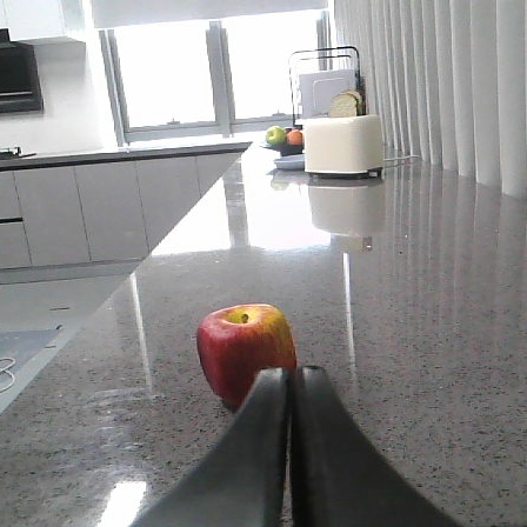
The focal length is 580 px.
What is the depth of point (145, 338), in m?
0.556
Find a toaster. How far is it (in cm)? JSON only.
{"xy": [342, 147], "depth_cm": 163.6}
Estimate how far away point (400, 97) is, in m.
1.976
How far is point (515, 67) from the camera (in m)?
1.072
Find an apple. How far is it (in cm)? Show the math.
Location: (239, 346)
Endpoints: (204, 373), (286, 319)
Apparent span = √((286 − 204)² + (373 − 319)²) = 98 px
Actual span ≈ 7.1 cm
Depth = focal length × actual span / apparent span = 580 × 7.1 / 98 = 42.0 cm
